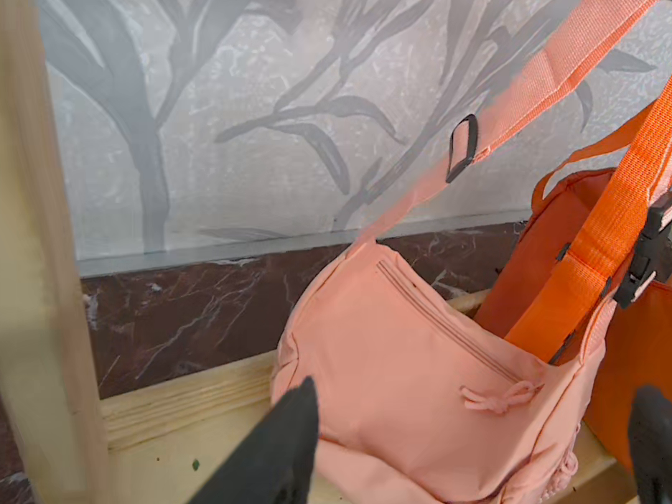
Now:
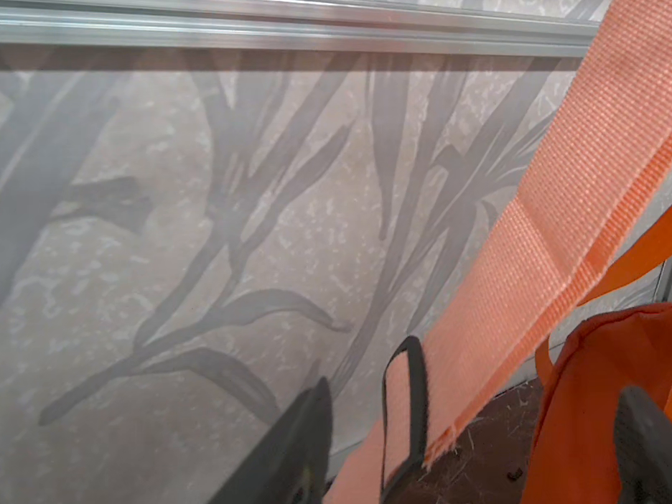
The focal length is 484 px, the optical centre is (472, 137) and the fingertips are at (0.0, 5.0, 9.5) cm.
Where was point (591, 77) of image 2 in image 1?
out of view
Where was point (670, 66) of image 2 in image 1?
out of view
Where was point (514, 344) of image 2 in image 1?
[526, 114]
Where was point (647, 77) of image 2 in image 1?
[617, 0]
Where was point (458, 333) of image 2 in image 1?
[499, 110]
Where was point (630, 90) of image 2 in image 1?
[609, 4]
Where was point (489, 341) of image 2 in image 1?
[514, 113]
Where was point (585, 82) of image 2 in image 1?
out of view
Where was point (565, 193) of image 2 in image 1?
[567, 48]
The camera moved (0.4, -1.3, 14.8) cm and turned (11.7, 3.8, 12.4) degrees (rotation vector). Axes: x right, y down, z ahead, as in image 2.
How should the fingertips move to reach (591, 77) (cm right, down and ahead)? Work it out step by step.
Match in image 1: out of view, so can't triangulate
Depth ≈ 13.9 cm
Right of the camera = (x − centre x) × depth / focal length = (591 − 472) × 13.9 / 484 = 3.4 cm
Down from the camera = (y − centre y) × depth / focal length = (77 − 137) × 13.9 / 484 = -1.7 cm
Offset = (right, down, depth) − fingertips = (3.4, -1.7, 13.9) − (0.0, 5.0, 9.5) = (3.4, -6.7, 4.4) cm
Would the fingertips close on that exact spot? no
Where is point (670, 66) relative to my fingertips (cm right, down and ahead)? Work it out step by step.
Match in image 1: out of view, so can't triangulate
Depth ≈ 11.9 cm
Right of the camera = (x − centre x) × depth / focal length = (670 − 472) × 11.9 / 484 = 4.9 cm
Down from the camera = (y − centre y) × depth / focal length = (66 − 137) × 11.9 / 484 = -1.7 cm
Offset = (right, down, depth) − fingertips = (4.9, -1.7, 11.9) − (0.0, 5.0, 9.5) = (4.9, -6.7, 2.4) cm
Would the fingertips close on that exact spot? no
